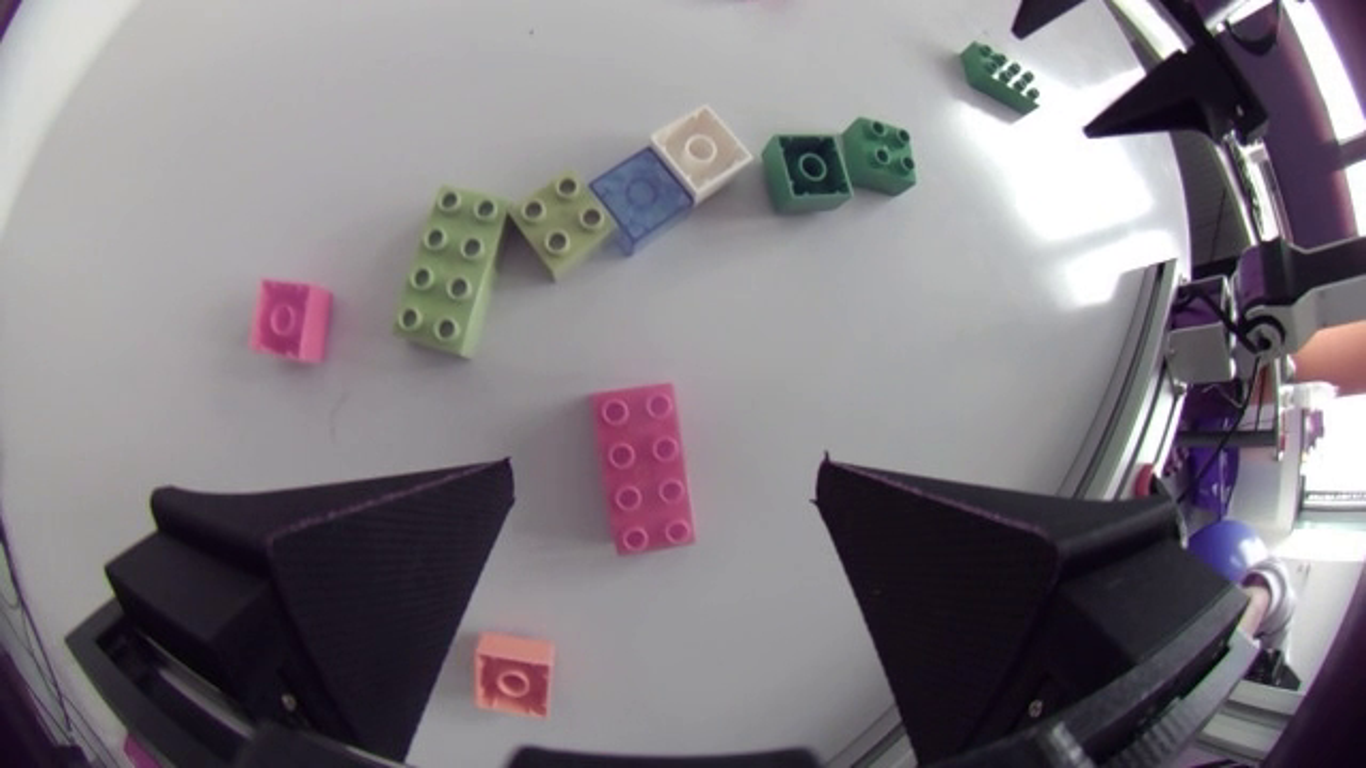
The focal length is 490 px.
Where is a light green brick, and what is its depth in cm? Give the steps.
Location: (562, 220)
Endpoints: (531, 246), (596, 201)
Size in the image = √((596 − 531)² + (246 − 201)²) = 79 px
Real size ≈ 3.0 cm
Depth = focal length × real size / size in the image = 490 × 3.0 / 79 = 18.6 cm
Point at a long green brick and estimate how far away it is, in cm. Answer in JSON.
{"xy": [449, 284], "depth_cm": 16.7}
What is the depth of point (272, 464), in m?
0.168
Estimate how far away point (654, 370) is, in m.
0.198
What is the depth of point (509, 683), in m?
0.158
